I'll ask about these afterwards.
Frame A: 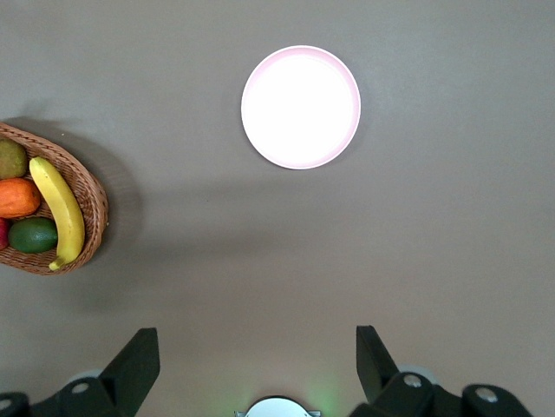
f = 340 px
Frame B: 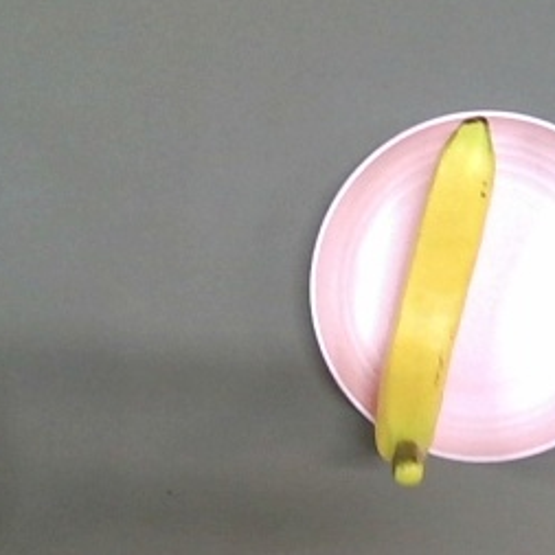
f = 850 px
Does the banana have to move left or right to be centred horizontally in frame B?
Left
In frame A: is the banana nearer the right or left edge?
Left
